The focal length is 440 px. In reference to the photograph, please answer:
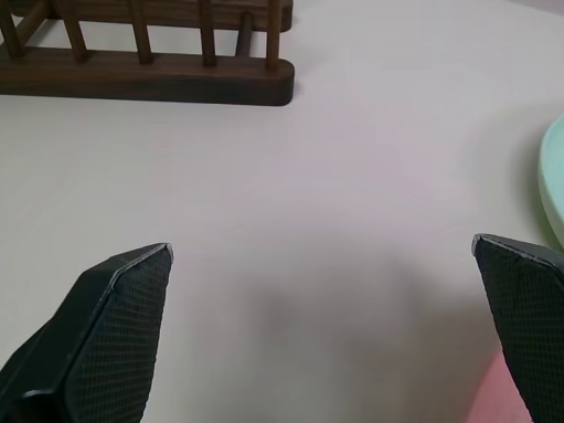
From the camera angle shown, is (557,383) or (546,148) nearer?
(557,383)

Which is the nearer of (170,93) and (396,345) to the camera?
(396,345)

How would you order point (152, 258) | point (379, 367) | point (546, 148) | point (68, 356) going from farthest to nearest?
1. point (546, 148)
2. point (379, 367)
3. point (152, 258)
4. point (68, 356)

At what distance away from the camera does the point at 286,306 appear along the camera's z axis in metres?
0.180

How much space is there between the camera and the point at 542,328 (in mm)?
74

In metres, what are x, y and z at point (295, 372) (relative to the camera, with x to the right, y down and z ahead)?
(0.005, 0.061, 0.162)

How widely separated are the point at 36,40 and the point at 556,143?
34.5cm

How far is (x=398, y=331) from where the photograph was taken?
176mm

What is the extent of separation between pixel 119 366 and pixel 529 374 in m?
0.073

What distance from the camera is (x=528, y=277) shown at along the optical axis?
0.260 feet

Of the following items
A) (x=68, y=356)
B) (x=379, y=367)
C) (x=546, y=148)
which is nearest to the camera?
(x=68, y=356)

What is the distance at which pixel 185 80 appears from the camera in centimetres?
25.8

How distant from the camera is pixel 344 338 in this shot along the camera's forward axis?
17.3 cm

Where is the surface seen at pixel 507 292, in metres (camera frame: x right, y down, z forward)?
(0.046, 0.016, 0.087)

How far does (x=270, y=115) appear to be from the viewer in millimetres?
272

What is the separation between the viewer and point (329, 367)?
0.165 m

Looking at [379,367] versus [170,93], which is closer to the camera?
[379,367]

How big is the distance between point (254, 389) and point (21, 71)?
0.229m

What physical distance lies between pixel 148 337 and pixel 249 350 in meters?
0.086

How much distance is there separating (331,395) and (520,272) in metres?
0.098

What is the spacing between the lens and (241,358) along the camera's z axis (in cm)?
16.3

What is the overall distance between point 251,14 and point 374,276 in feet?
0.741

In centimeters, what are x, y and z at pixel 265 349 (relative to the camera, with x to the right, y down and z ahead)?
(-0.6, 5.3, 16.7)
